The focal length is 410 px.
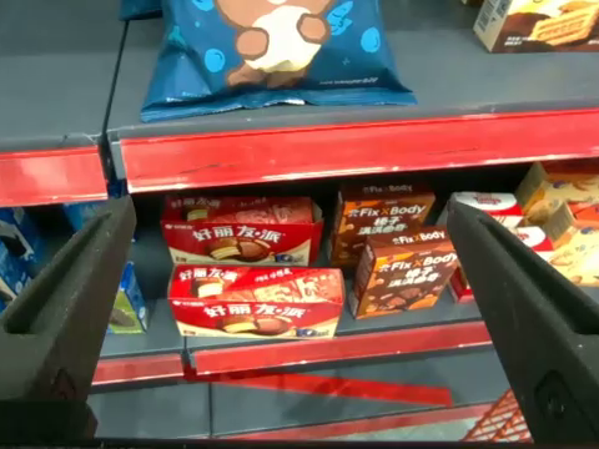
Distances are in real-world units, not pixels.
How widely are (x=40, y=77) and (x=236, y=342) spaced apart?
51.0 centimetres

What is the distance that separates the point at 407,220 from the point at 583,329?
2.066 feet

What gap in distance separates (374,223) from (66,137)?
0.508 metres

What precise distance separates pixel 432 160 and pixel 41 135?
0.315 m

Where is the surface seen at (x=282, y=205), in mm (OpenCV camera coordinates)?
(-30, -34, 706)

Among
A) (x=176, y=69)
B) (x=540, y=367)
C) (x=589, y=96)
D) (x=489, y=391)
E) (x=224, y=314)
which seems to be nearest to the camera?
(x=540, y=367)

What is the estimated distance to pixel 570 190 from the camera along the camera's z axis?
748 millimetres

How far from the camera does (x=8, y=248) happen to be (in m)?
0.603

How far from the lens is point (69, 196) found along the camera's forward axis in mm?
303

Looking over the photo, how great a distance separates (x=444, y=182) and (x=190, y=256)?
49.1 centimetres

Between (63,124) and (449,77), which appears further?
(449,77)

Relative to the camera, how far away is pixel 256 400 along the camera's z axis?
1066 mm

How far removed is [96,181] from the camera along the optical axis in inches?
11.91

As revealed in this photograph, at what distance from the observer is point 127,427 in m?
0.913

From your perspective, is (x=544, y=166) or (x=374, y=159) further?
(x=544, y=166)

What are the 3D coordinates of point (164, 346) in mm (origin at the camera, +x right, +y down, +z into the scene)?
(-233, 209, 687)

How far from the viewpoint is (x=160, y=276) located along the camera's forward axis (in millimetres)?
759

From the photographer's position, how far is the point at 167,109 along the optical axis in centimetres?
30.5

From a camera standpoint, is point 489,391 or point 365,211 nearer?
point 365,211

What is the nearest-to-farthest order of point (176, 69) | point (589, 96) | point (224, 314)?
1. point (176, 69)
2. point (589, 96)
3. point (224, 314)

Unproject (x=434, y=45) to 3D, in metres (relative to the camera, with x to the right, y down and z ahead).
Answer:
(0.134, -0.179, 0.420)

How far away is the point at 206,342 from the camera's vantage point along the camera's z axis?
69.5 cm

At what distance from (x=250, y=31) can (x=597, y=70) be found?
34.1 cm
